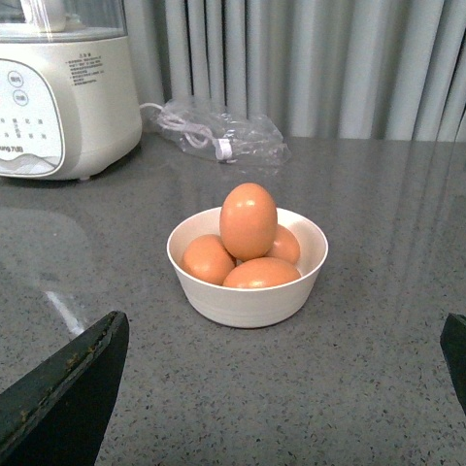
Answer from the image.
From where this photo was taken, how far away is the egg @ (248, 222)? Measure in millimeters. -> 264
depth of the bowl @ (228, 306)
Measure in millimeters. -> 250
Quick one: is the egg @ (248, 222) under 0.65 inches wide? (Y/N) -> N
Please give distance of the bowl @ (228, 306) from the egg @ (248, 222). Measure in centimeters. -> 5.8
